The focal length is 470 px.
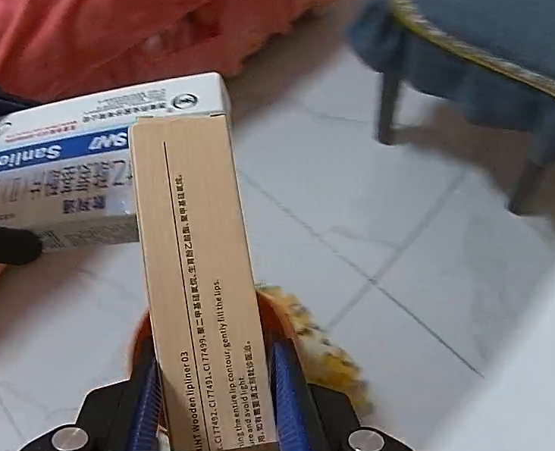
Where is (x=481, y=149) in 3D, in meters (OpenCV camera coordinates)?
(0.473, -0.173, 0.996)

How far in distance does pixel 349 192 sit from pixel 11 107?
861 millimetres

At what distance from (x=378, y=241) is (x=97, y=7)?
678mm

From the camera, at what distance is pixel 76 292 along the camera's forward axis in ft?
3.052

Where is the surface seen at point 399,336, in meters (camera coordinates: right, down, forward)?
(0.227, 0.201, 0.826)

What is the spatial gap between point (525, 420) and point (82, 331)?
35.36 inches

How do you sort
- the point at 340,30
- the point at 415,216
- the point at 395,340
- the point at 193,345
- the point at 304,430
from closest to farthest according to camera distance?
the point at 304,430 < the point at 193,345 < the point at 395,340 < the point at 415,216 < the point at 340,30

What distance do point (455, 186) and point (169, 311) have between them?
3.125 ft

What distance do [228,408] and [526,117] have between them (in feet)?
2.466

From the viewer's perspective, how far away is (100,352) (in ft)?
2.833

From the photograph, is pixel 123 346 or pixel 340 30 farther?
pixel 340 30

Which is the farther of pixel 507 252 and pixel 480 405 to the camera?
pixel 507 252

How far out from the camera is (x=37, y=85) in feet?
2.252

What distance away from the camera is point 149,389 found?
9.2 centimetres

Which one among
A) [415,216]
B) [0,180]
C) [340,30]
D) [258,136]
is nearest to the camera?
[0,180]

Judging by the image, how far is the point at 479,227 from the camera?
91.1cm

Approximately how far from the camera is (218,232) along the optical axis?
11.0cm

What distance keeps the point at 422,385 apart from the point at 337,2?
106.8 cm

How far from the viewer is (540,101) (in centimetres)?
63.9

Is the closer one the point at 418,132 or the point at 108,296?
the point at 108,296

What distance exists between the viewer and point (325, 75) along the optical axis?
1.143 m

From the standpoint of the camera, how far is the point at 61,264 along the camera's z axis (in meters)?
0.966

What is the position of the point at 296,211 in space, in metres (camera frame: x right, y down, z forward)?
(0.040, -0.030, 0.971)
